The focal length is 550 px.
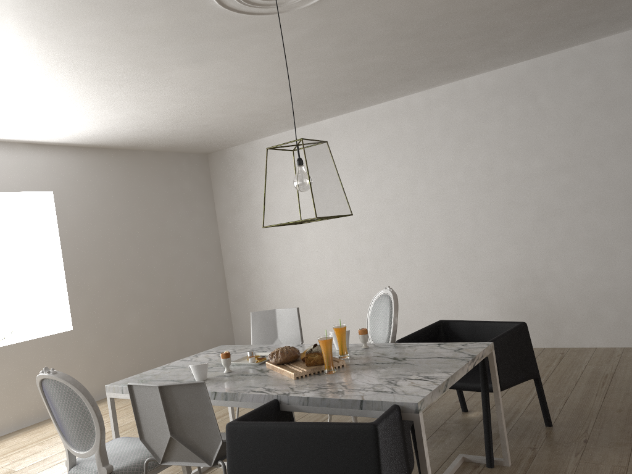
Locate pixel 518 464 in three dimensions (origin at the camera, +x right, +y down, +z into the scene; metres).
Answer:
(0.95, 1.06, 2.56)

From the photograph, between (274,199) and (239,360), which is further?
(274,199)

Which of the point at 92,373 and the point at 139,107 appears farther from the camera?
the point at 92,373

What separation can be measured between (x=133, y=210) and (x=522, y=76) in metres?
3.89

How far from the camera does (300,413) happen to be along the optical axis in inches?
149

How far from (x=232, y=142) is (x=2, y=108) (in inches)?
105

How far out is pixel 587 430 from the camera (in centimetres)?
282

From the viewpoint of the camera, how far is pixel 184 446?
201cm

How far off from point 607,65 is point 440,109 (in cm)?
134

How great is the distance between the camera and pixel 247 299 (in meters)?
6.42

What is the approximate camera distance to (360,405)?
1986 mm

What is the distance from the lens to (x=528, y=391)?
140 inches

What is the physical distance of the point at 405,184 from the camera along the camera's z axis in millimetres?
5165

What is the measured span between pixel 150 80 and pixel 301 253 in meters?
2.77

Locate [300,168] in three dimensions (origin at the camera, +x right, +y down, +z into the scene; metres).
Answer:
(-0.07, -0.32, 2.53)

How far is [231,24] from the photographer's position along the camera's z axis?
2913 mm

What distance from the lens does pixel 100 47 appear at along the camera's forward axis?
2954mm

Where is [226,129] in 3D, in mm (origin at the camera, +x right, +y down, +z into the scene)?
(-878, -1060, 5386)

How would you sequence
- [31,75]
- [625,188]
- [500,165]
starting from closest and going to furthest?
1. [31,75]
2. [625,188]
3. [500,165]

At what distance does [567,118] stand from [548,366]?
76.6 inches

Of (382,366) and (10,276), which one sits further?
(10,276)

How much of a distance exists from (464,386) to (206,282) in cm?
404

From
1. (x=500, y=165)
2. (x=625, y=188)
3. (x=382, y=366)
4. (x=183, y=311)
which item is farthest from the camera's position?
(x=183, y=311)
